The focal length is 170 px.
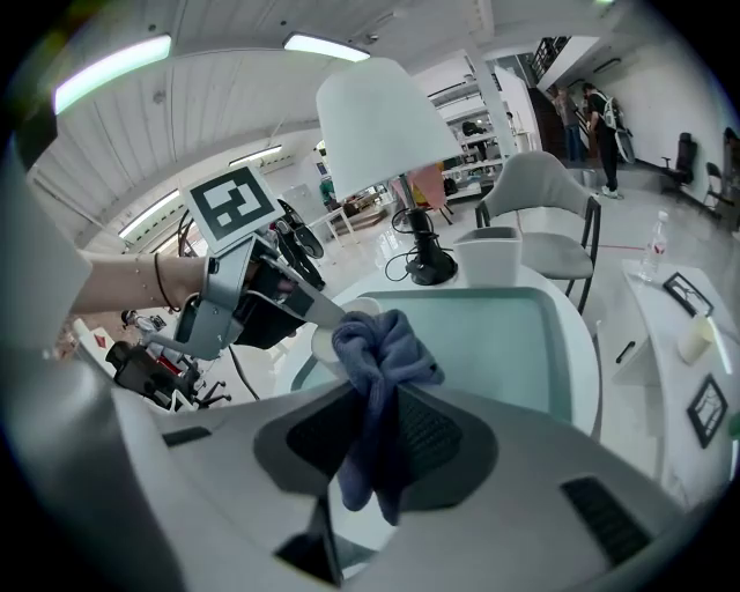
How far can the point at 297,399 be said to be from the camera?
72 mm

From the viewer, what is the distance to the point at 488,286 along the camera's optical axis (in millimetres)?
233

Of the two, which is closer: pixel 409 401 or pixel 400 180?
pixel 409 401

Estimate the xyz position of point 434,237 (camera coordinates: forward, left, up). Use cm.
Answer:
(30.1, -11.1, 10.4)

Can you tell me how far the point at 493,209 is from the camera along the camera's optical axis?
67.7cm

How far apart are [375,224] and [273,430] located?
3.94 meters

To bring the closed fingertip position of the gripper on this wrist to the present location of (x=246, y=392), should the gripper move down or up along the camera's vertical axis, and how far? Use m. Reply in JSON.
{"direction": "down", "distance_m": 0.922}

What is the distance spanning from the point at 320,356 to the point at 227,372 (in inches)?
103.36

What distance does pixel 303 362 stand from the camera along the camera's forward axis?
0.29 meters

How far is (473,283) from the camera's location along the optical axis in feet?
0.81

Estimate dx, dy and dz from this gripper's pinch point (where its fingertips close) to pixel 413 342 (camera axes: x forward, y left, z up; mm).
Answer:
(6, -34, 21)

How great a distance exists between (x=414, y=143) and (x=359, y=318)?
20.1 centimetres

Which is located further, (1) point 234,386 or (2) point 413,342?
(1) point 234,386

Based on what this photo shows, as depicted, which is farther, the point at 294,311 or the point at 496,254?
the point at 496,254

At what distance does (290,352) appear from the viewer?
33.5 cm

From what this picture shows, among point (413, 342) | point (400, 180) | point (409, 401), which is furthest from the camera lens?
point (400, 180)

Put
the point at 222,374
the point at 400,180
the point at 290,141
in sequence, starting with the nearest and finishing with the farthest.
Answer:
the point at 400,180 → the point at 222,374 → the point at 290,141

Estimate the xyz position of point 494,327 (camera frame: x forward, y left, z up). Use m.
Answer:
(0.194, -0.153, -0.042)

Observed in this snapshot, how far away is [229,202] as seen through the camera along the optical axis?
0.10 metres

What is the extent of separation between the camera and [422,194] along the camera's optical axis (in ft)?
6.35

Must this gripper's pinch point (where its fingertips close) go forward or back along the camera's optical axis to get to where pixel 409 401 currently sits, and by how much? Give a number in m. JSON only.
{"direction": "back", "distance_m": 0.020}

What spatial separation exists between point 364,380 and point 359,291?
0.32 metres

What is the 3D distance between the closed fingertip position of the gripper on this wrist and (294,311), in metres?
0.08

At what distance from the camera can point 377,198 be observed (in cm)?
397.3

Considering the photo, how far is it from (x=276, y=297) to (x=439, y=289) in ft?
0.78

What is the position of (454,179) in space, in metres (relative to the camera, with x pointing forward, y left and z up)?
(2.838, -1.571, 2.213)

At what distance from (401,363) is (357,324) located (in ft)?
0.12
